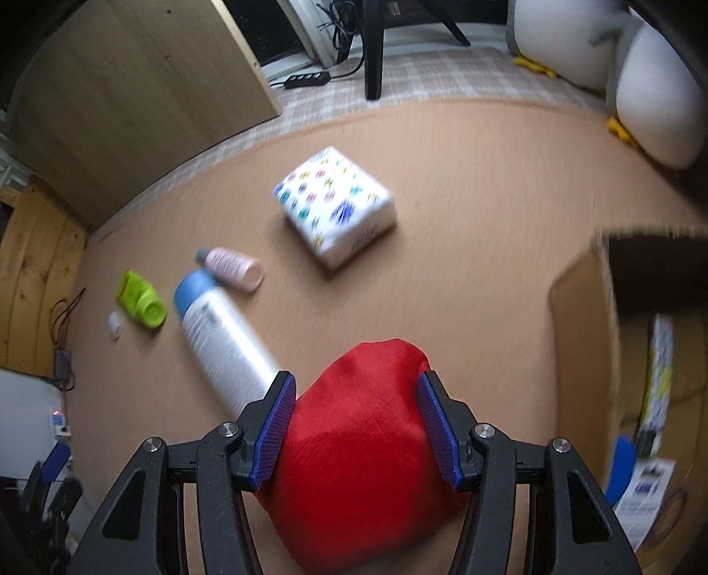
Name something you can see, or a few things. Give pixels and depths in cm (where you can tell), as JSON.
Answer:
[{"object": "tripod", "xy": [372, 44]}, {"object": "red cloth bag", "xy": [359, 442], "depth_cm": 9.9}, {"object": "blue cap", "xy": [195, 290], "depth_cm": 17.4}, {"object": "patterned tissue pack", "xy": [336, 204], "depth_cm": 15.1}, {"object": "small pink bottle", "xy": [232, 268], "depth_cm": 17.8}, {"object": "open cardboard box", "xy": [584, 332], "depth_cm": 8.4}]

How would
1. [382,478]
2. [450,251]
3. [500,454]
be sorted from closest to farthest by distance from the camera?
[500,454] < [382,478] < [450,251]

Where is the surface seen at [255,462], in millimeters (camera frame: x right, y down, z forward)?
(-29, 45, 66)

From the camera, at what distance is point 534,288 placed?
0.433 feet

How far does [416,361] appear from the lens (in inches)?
4.78

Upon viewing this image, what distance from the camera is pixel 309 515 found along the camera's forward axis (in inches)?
3.35

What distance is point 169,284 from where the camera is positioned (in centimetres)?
22.9

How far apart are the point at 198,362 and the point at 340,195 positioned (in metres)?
0.167

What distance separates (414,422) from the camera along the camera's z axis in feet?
0.338

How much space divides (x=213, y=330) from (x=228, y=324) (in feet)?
0.039

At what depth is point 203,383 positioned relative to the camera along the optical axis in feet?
0.608

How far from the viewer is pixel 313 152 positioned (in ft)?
0.690

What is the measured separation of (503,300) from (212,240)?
0.236 metres

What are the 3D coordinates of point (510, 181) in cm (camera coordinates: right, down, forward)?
(10.6, -8.6, 15.1)

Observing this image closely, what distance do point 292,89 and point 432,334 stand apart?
350 mm

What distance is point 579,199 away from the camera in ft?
0.432

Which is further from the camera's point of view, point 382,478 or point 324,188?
point 324,188

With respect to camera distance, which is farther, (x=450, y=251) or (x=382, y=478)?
(x=450, y=251)
